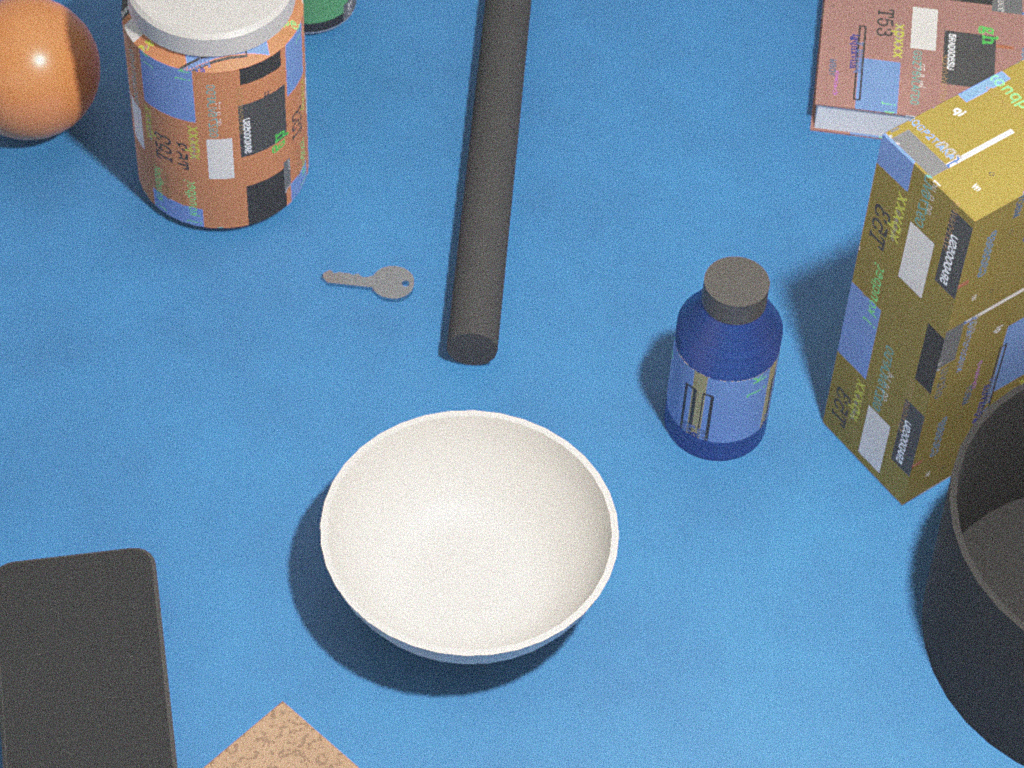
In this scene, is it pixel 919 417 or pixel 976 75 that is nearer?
pixel 919 417

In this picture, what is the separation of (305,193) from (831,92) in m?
0.281

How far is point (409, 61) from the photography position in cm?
146.9

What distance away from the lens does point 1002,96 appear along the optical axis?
3.879 ft

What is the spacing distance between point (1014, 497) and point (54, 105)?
1.689 feet

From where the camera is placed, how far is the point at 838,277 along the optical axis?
54.57 inches

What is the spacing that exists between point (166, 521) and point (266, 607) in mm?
68

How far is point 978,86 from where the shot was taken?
1.186 m

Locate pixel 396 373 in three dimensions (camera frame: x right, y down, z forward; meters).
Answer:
(-0.056, -0.005, 1.338)

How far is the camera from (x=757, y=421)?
129.8 centimetres

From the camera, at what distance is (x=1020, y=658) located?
3.805ft

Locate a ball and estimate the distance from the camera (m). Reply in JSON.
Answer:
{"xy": [44, 69], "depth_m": 1.371}

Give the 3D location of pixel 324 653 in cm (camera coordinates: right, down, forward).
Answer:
(-8.5, 12.2, 123.8)

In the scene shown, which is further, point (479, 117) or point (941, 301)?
point (479, 117)

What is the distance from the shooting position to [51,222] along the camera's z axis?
139.0 cm

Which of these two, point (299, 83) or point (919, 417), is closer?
point (919, 417)

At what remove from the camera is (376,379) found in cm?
133.5

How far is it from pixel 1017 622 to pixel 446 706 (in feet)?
0.842

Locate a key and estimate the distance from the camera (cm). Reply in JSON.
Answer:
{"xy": [379, 283], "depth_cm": 136.8}
